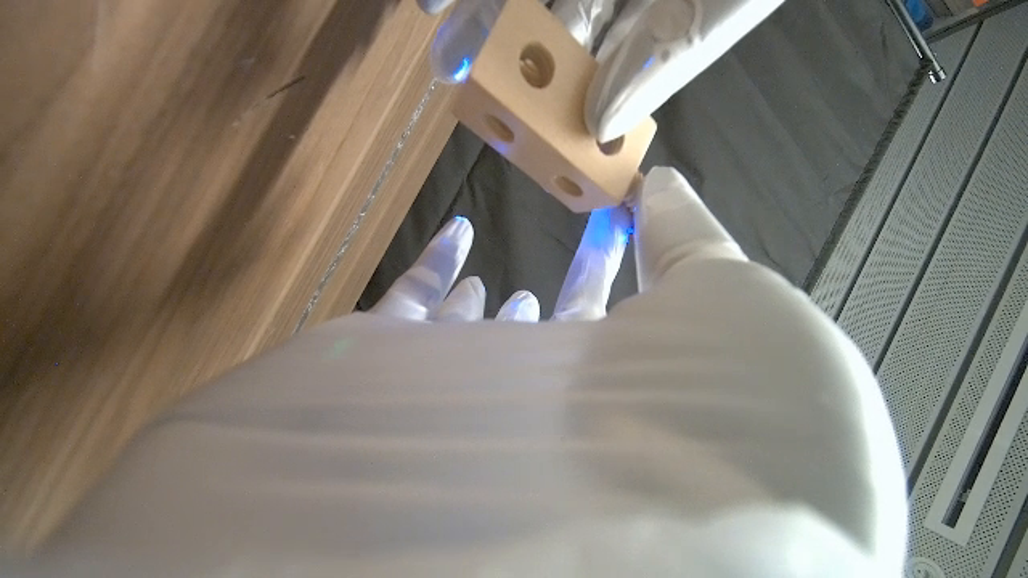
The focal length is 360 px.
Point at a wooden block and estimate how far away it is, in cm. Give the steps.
Pixel: (519, 106)
Opposite edges: (483, 48), (636, 171)
Size in the image = √((636 − 483)² + (171 − 48)²) = 196 px
True size ≈ 5.7 cm
Depth = focal length × true size / size in the image = 360 × 5.7 / 196 = 10.5 cm
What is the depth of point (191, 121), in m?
0.100
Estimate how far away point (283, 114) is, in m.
0.137
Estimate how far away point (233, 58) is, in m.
0.102
